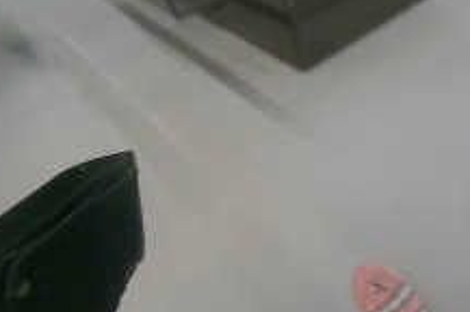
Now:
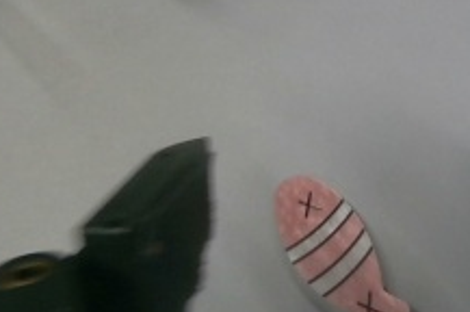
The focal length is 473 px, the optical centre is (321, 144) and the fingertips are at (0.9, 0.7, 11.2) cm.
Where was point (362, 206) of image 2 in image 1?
[421, 288]
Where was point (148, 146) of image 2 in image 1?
[248, 233]
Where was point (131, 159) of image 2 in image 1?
[235, 242]
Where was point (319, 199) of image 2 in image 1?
[387, 281]
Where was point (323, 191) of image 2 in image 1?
[389, 275]
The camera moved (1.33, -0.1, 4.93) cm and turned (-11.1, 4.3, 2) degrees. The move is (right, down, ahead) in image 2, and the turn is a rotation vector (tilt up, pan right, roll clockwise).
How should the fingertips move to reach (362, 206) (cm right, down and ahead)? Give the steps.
In image 1: (421, 288)
Lens distortion: small
Without the rotation = (421, 288) rotated by (11.1, -4.3, -2) degrees = (384, 188)
Shift in x = 384 − 362 = 22 px
Pixels from centre = 384 − 321 = 63 px
Depth = (focal length × move right − pixels from centre × move ahead) / shift = (473 × 1.33 − 63 × 4.93) / 22 = (629.09 − 310.59) / 22 = 318.5 / 22 = 14.5 cm
Right of the camera = (x − centre x) × depth / focal length = (362 − 321) × 14.5 / 473 = 1.3 cm
Down from the camera = (y − centre y) × depth / focal length = (206 − 144) × 14.5 / 473 = 1.9 cm
Offset = (right, down, depth) − fingertips = (1.3, 1.9, 14.5) − (0.9, 0.7, 11.2) = (0.4, 1.2, 3.3) cm
Between the fingers? no
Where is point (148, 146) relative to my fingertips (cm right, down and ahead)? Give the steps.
In image 1: (248, 233)
Lens distortion: small
Without the rotation = (248, 233) rotated by (11.1, -4.3, -2) degrees = (214, 144)
Shift in x = 214 − 148 = 66 px
Pixels from centre = 214 − 321 = -107 px
Depth = (focal length × move right − pixels from centre × move ahead) / shift = (473 × 1.33 − (-107) × 4.93) / 66 = (629.09 − (-527.51)) / 66 = 1156.6 / 66 = 17.5 cm
Right of the camera = (x − centre x) × depth / focal length = (148 − 321) × 17.5 / 473 = -6.4 cm
Down from the camera = (y − centre y) × depth / focal length = (146 − 144) × 17.5 / 473 = 0.1 cm
Offset = (right, down, depth) − fingertips = (-6.4, 0.1, 17.5) − (0.9, 0.7, 11.2) = (-7.3, -0.6, 6.3) cm
Between the fingers? no
